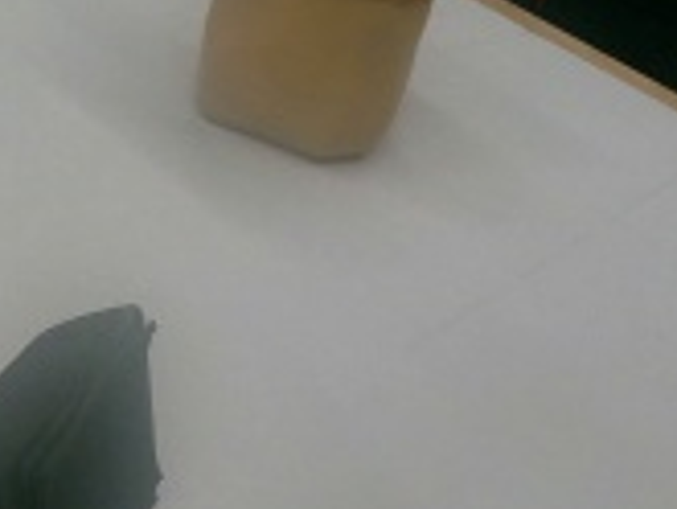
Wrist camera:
camera-to-cup at column 317, row 22 distance	266 mm.
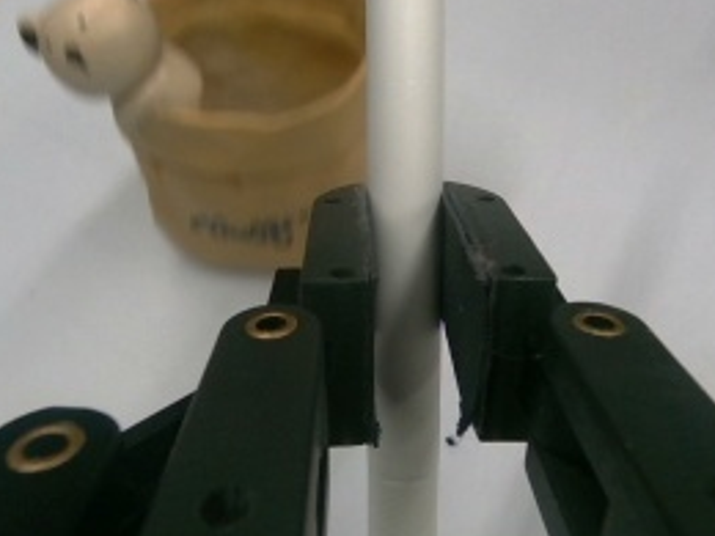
camera-to-point at column 97, row 78 distance	138 mm.
